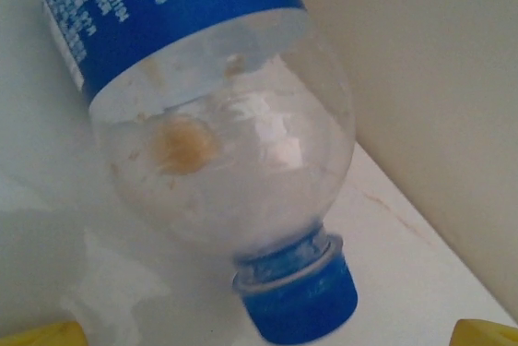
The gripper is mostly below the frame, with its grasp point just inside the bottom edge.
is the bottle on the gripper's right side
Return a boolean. false
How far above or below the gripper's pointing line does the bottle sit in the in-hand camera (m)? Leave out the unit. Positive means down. -0.063
